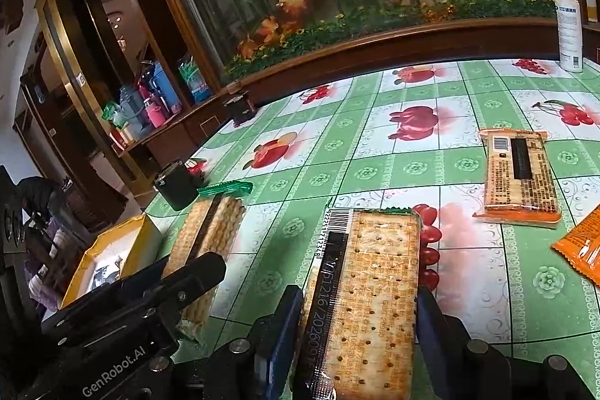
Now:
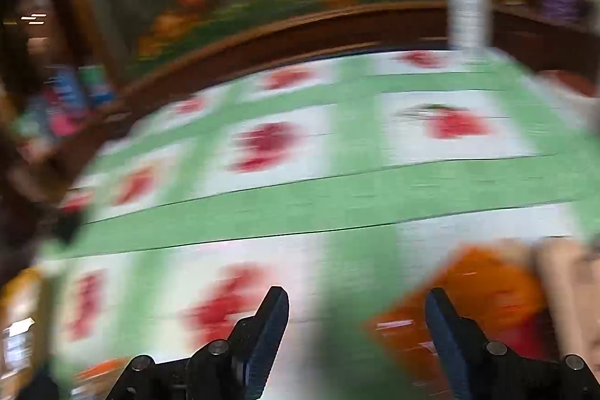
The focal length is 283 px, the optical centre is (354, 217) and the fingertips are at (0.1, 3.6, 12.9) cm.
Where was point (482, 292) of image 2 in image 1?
out of view
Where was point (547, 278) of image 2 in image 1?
out of view
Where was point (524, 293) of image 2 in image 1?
out of view
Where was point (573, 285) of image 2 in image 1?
out of view
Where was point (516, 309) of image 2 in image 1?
out of view
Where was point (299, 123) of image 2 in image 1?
[444, 108]
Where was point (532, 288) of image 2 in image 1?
out of view
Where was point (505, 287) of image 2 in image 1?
out of view
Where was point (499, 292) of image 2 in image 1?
out of view
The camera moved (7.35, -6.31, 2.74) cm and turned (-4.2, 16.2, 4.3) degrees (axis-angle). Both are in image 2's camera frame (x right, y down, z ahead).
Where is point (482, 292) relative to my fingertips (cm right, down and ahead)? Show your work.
In image 1: out of view, so can't triangulate
Depth by eye ~ 14.7 cm
Right of the camera ~ 7.3 cm
Down from the camera ~ 4.3 cm
From the fingertips = (right, down, depth) - fingertips = (7.3, 4.3, 14.7) - (0.1, 3.6, 12.9) = (7.2, 0.7, 1.8) cm
Between the fingers? no
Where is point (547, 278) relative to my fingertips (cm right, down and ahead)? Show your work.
In image 1: out of view, so can't triangulate
Depth by eye ~ 13.4 cm
Right of the camera ~ 11.3 cm
Down from the camera ~ 3.6 cm
From the fingertips = (right, down, depth) - fingertips = (11.3, 3.6, 13.4) - (0.1, 3.6, 12.9) = (11.2, 0.0, 0.5) cm
Between the fingers? no
